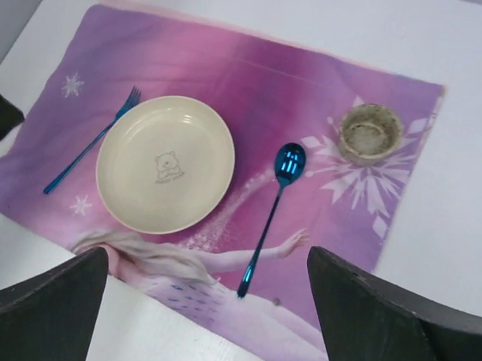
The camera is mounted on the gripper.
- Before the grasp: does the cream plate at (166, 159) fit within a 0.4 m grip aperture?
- Yes.
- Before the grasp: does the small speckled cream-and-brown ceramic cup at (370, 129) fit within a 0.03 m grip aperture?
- No.
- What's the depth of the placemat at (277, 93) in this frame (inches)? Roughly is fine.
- 19 in.
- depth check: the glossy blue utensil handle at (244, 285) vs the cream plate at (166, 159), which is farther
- The cream plate.
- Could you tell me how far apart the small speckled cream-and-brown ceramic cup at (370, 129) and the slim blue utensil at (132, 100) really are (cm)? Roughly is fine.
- 35 cm.
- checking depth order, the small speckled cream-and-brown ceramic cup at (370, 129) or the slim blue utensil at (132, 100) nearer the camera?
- The small speckled cream-and-brown ceramic cup.
